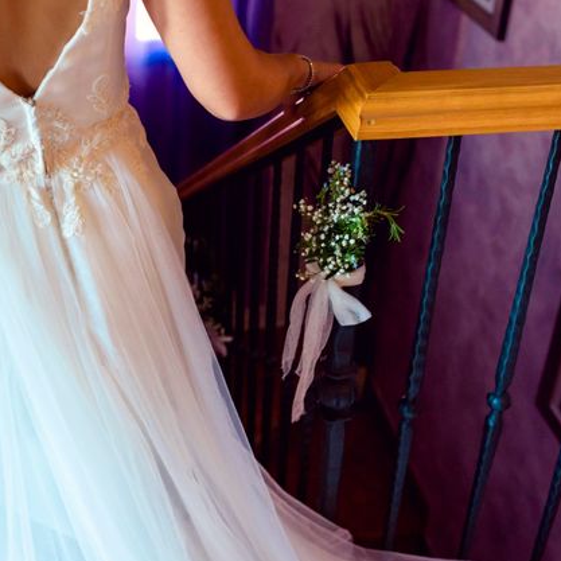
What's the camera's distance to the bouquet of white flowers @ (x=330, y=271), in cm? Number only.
182
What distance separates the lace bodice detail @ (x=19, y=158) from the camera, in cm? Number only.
182
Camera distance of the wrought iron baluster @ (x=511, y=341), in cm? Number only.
188
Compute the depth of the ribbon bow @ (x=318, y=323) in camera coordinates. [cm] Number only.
185
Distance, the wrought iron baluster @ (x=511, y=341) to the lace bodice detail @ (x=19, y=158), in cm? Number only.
71
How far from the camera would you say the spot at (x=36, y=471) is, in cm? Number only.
182
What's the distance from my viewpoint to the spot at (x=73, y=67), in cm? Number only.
177
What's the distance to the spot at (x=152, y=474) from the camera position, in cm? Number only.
181
